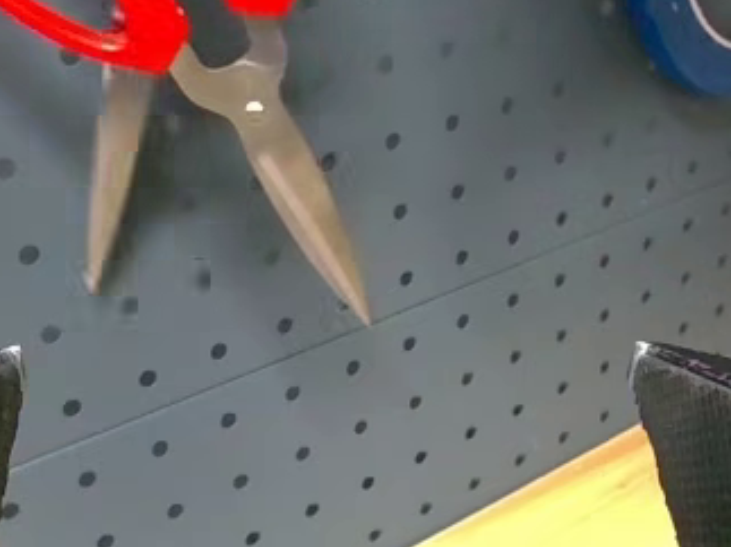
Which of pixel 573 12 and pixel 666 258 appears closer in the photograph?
pixel 573 12

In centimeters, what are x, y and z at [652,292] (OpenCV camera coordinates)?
(12.4, 0.9, 40.9)

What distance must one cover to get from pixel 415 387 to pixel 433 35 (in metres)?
0.131

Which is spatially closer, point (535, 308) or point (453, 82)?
point (453, 82)

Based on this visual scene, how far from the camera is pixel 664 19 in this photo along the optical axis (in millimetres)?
337

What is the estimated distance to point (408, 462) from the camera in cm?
35.8

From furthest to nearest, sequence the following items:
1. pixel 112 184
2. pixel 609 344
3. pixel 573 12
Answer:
pixel 609 344
pixel 573 12
pixel 112 184

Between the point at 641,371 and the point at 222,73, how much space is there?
143mm

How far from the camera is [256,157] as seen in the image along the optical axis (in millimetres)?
232

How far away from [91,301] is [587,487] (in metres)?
0.226

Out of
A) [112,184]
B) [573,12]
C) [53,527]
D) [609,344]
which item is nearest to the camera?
[112,184]

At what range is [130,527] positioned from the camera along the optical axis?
0.293 meters

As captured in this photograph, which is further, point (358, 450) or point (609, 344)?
point (609, 344)

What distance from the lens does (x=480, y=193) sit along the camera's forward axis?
33.5 cm

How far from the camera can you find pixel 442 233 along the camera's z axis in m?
0.331

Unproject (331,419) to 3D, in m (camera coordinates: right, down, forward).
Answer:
(-0.013, 0.054, 0.329)

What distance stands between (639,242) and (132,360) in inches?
8.87

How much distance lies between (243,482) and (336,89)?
141 mm

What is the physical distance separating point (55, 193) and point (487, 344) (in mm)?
189

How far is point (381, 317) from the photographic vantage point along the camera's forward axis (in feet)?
1.076

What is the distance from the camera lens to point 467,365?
360 millimetres

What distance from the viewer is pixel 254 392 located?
0.305 meters

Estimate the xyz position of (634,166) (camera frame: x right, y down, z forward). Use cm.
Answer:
(10.7, -4.3, 37.7)
